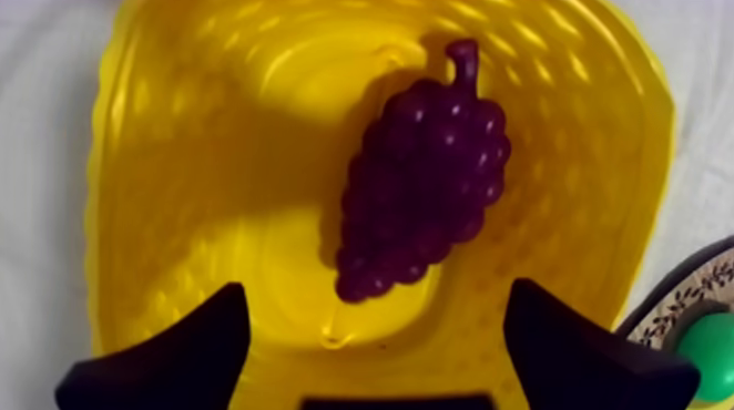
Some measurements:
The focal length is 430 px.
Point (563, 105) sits 169 millimetres from the camera.
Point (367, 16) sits 198 millimetres from the camera.
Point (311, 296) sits 247 millimetres from the camera.
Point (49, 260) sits 245 millimetres from the camera.
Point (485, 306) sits 216 millimetres from the camera.
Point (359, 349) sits 254 millimetres from the camera.
